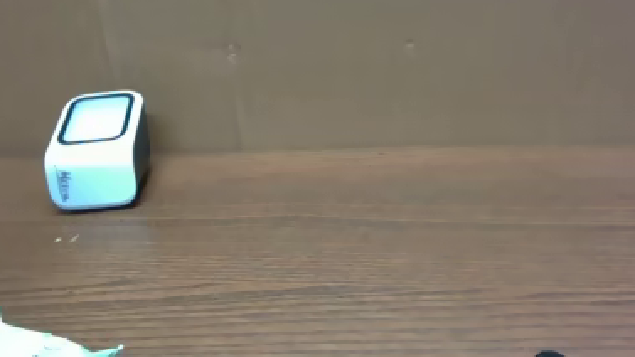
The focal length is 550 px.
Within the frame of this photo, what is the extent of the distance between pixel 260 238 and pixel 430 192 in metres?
0.169

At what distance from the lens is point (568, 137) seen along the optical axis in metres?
0.601

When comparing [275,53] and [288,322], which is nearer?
[288,322]

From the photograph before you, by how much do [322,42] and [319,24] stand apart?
2.0 centimetres

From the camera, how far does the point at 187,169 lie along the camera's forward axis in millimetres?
610

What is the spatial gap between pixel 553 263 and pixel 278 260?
0.676ft

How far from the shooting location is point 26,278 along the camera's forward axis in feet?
1.424

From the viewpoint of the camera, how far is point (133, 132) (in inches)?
21.00

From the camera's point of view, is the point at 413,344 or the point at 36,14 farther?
the point at 36,14

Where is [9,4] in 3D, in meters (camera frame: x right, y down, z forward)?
(-0.360, -0.204, 0.603)

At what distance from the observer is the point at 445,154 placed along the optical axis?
603 millimetres

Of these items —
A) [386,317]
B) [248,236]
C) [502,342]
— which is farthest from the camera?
[248,236]

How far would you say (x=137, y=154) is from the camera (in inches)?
21.22

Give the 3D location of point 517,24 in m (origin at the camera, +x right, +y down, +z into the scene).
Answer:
(0.195, -0.151, 0.556)

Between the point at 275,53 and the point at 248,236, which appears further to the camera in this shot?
the point at 275,53

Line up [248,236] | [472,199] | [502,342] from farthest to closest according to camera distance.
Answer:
[472,199] → [248,236] → [502,342]

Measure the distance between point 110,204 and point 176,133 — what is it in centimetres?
15.4

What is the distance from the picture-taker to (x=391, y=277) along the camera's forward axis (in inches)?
16.34

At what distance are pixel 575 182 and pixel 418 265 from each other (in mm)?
200

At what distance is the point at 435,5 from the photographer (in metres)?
0.557

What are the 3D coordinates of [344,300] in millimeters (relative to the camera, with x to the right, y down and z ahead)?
(18, 87, 393)

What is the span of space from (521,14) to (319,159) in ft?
0.812

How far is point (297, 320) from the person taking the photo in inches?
14.83
